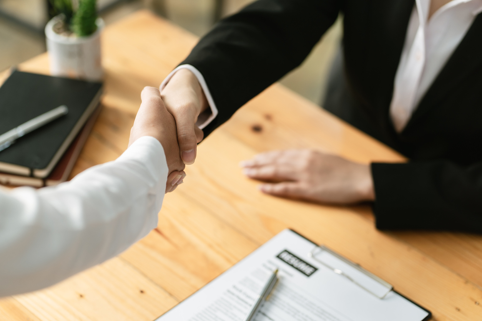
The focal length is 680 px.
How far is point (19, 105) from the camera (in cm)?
90.9
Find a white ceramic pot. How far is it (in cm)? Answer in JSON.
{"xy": [74, 53], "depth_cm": 98.4}
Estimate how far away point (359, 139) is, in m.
1.00
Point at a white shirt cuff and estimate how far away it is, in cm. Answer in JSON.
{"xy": [205, 89], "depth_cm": 82.8}
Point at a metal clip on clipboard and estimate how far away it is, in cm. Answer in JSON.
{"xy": [351, 271], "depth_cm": 79.5}
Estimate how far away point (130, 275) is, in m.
0.77
